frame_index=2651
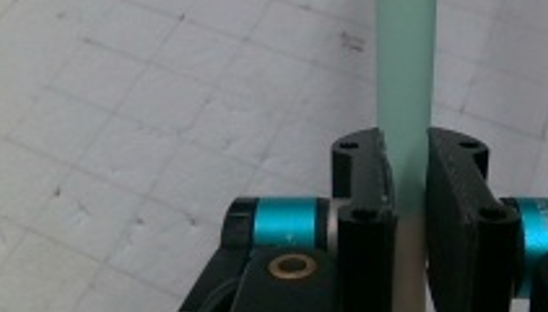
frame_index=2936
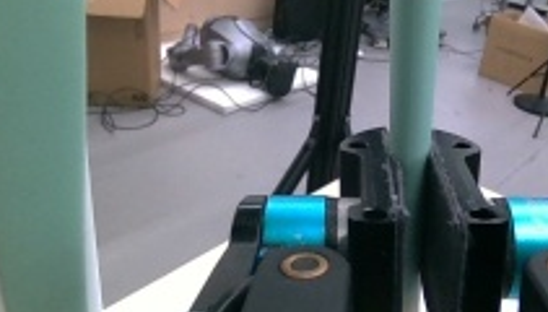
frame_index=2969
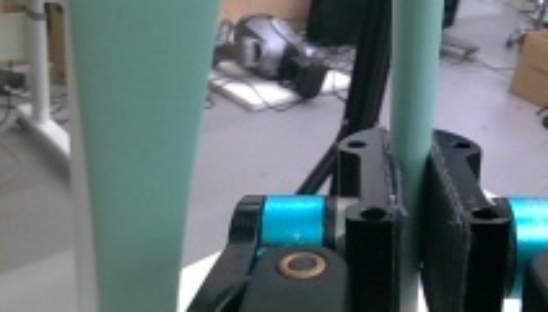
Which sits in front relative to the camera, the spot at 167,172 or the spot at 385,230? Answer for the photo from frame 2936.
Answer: The spot at 385,230 is nearer the lens.
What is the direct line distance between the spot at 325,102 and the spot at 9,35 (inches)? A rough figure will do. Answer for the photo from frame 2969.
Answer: Straight line: 52 in.
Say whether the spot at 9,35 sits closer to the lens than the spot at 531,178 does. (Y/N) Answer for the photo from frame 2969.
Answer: Y
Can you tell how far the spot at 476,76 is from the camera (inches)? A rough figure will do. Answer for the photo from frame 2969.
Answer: That's 133 in.
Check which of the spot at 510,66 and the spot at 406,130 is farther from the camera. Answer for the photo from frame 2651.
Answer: The spot at 510,66, by depth.
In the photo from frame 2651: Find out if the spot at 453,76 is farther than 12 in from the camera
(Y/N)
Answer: N
